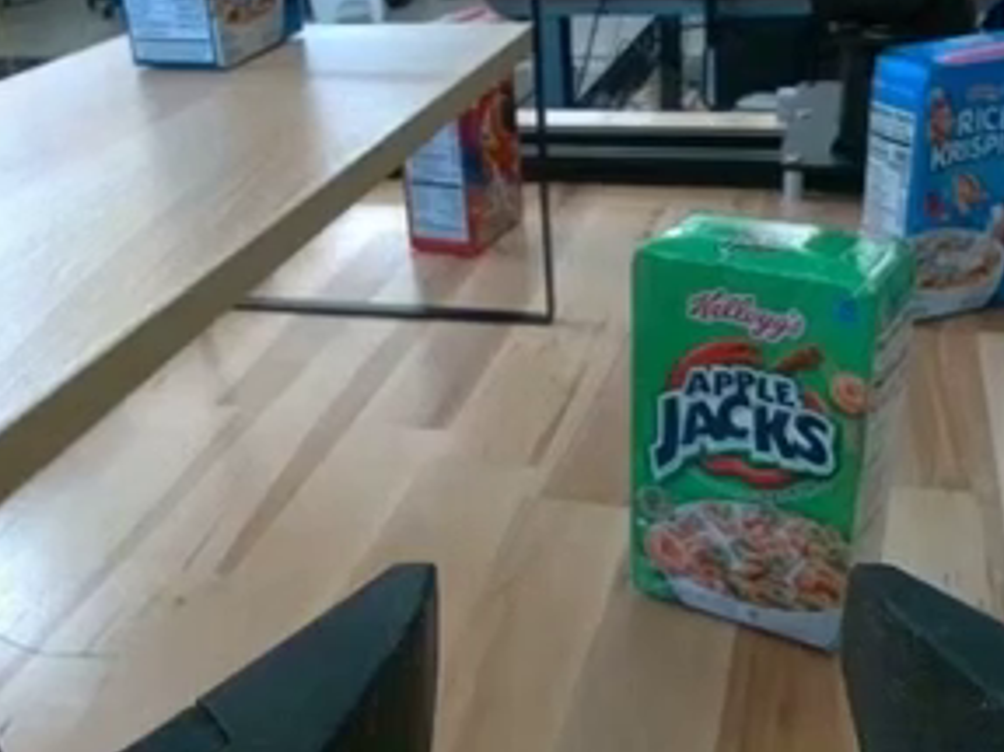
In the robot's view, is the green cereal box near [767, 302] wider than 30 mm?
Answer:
Yes
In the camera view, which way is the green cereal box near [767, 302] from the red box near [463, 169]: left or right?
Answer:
Right
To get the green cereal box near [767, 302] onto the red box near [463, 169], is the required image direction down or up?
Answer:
Up
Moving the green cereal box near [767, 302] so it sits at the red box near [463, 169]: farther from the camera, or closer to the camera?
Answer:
Farther
